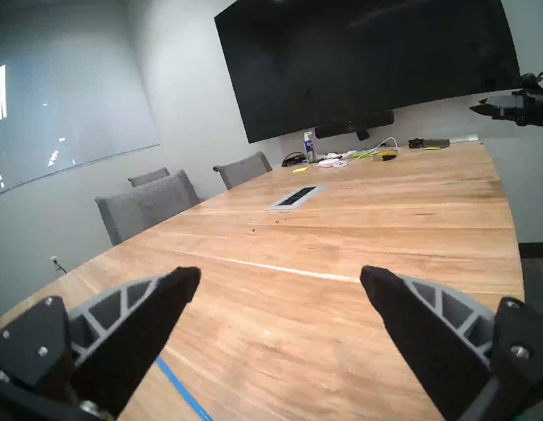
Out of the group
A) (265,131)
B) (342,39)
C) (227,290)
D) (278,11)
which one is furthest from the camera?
(265,131)

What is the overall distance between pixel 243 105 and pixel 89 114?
166.7 cm

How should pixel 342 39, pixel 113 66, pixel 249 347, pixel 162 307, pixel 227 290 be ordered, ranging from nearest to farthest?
pixel 162 307 < pixel 249 347 < pixel 227 290 < pixel 342 39 < pixel 113 66

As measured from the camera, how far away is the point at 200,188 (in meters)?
2.617

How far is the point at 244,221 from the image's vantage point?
0.693 m

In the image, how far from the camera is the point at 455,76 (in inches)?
36.53

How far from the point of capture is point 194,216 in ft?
3.037

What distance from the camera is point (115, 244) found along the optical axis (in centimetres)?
102.9

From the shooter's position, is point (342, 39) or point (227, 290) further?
point (342, 39)

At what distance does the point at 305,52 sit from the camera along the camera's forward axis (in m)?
1.296

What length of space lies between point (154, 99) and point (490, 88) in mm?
2878

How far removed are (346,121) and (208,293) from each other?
4.091 ft

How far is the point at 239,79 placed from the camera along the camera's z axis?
1631 mm

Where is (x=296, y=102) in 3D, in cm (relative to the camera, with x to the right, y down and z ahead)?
(15.3, -67.2, 145.7)

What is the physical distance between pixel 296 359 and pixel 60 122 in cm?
278.8

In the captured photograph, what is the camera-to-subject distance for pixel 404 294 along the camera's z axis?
0.077 metres

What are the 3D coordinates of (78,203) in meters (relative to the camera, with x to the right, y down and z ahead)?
(-1.815, -0.057, 2.082)

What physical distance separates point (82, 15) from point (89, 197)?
1952mm

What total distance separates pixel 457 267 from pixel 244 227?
488 mm

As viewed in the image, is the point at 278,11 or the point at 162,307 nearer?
the point at 162,307

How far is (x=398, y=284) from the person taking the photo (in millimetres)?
82

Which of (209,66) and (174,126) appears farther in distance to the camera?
(174,126)

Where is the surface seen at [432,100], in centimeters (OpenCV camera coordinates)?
(83.5, -57.0, 111.5)
